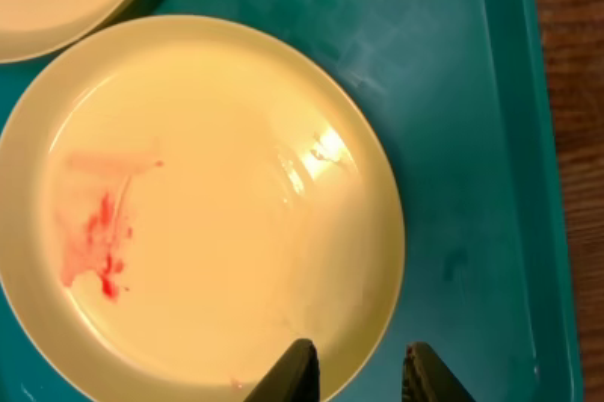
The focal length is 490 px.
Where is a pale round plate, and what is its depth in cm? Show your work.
Location: (197, 212)
Edges: (0, 279), (387, 162)
Size in the image = sqrt((387 - 0)**2 + (279 - 162)**2) = 404 px
Real size ~ 18.7 cm
Distance = focal length * real size / size in the image = 490 * 18.7 / 404 = 22.7 cm
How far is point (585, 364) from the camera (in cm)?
22.2
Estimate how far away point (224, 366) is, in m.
0.238
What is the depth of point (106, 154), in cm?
22.6
